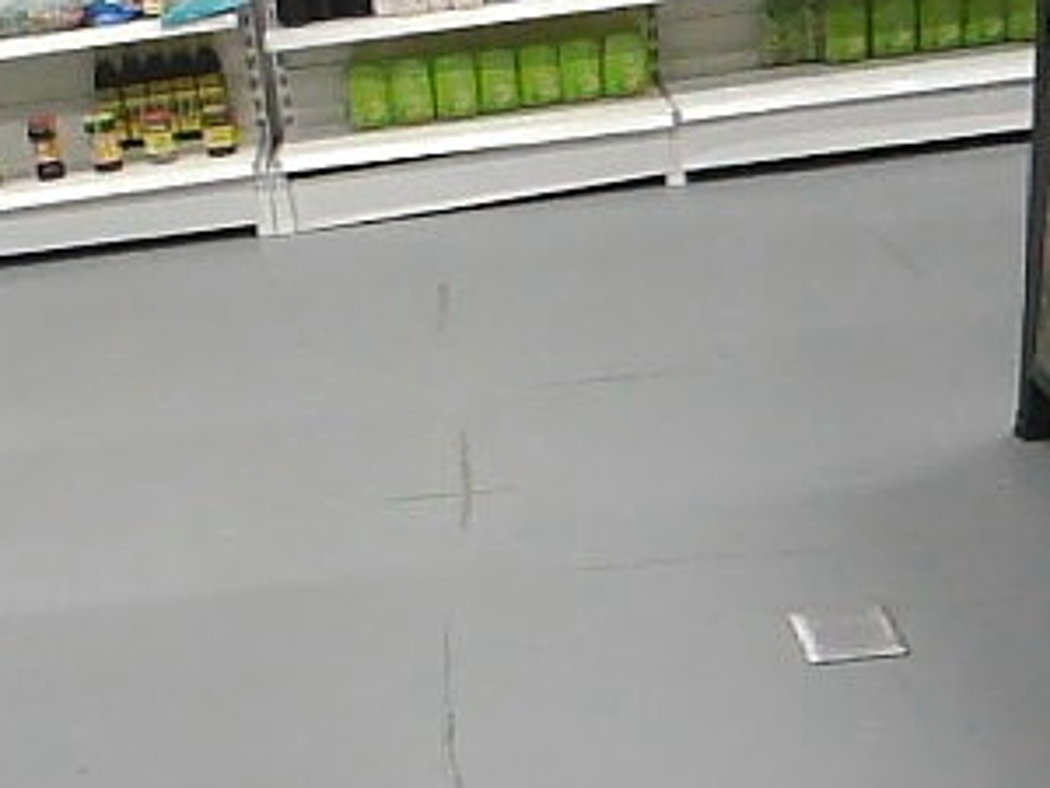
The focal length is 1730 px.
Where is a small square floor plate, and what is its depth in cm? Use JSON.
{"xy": [834, 639], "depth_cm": 201.3}
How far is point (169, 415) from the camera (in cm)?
297.1
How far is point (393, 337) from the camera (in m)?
3.202
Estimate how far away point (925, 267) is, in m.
3.163
